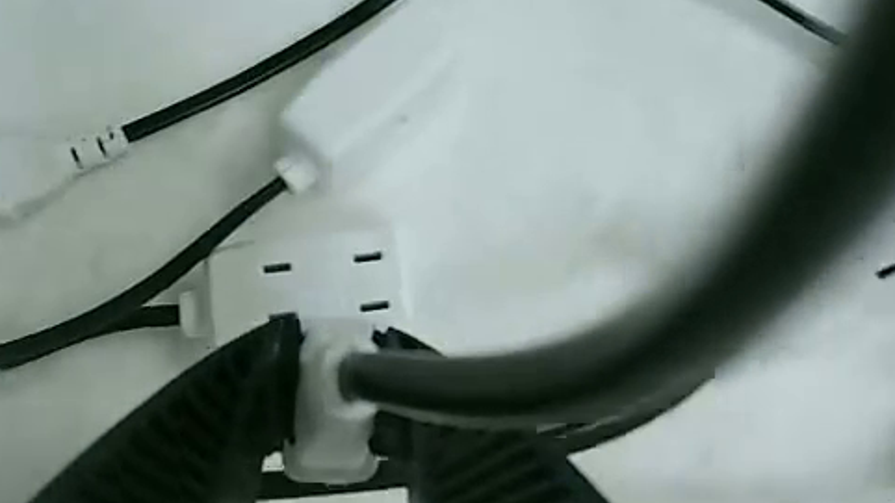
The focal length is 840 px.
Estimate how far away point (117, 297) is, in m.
0.218
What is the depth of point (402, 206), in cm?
22.8
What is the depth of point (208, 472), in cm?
9.8
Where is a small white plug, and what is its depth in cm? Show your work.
Pixel: (21, 173)
Opposite edges: (21, 136), (29, 210)
Span in pixels = √((29 - 21)² + (210 - 136)²) = 74 px
Real span ≈ 2.0 cm
Depth = focal length × real span / span in pixels = 840 × 2.0 / 74 = 22.7 cm
